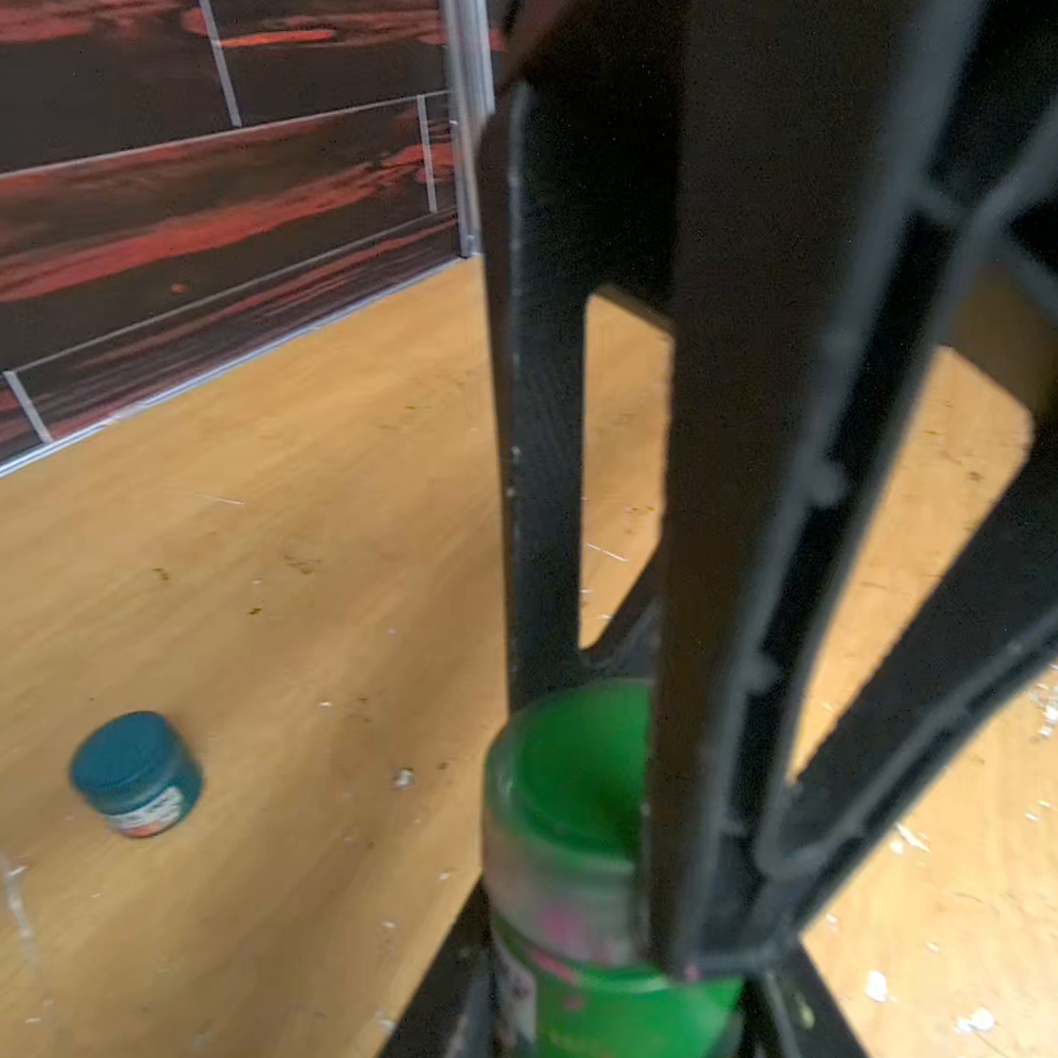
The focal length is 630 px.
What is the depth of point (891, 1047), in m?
0.20
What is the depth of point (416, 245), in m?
0.71
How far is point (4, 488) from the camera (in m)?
0.40
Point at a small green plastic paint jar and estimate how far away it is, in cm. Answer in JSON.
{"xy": [601, 1024], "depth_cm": 6.5}
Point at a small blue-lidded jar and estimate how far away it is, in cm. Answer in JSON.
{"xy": [136, 777], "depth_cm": 22.6}
